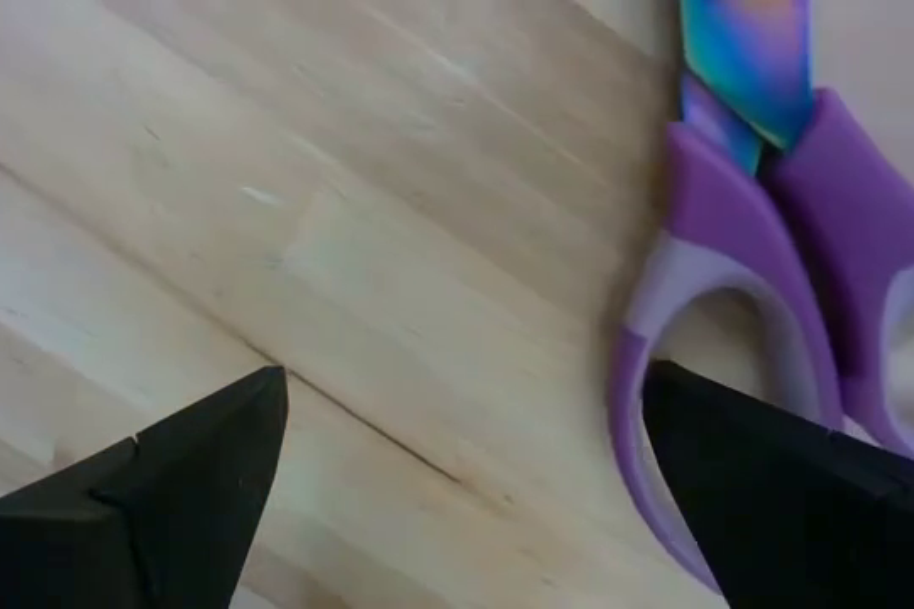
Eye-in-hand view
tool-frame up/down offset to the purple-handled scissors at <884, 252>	3.2 cm up
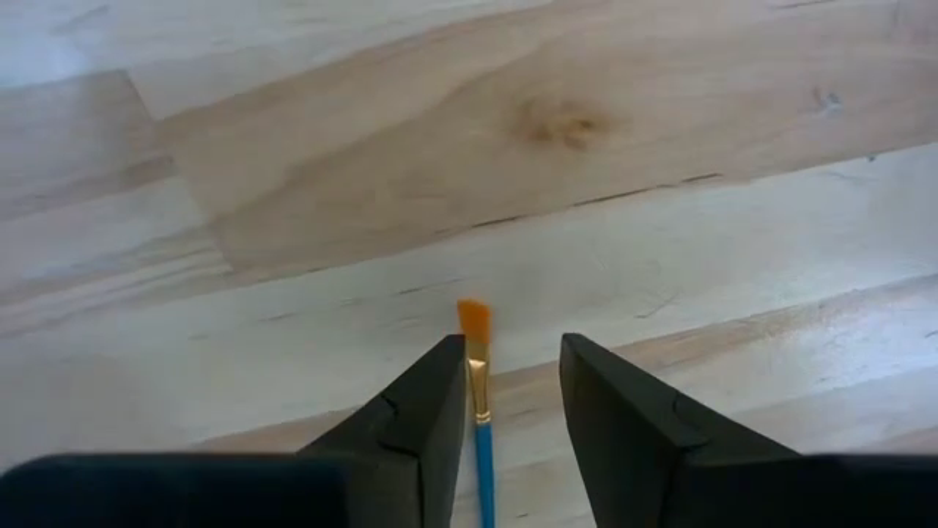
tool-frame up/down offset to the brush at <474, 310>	0.7 cm up
